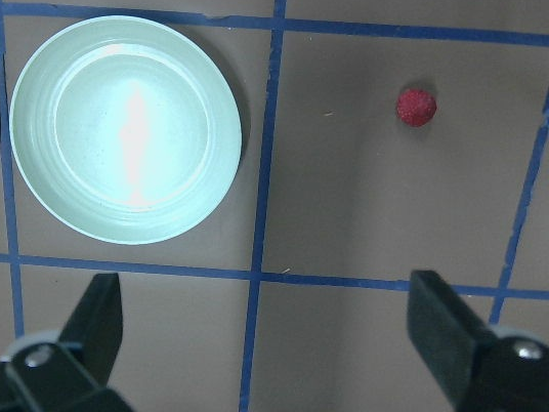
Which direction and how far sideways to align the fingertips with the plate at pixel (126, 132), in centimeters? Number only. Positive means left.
+10.8
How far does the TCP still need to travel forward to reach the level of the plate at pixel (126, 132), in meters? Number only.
0.266
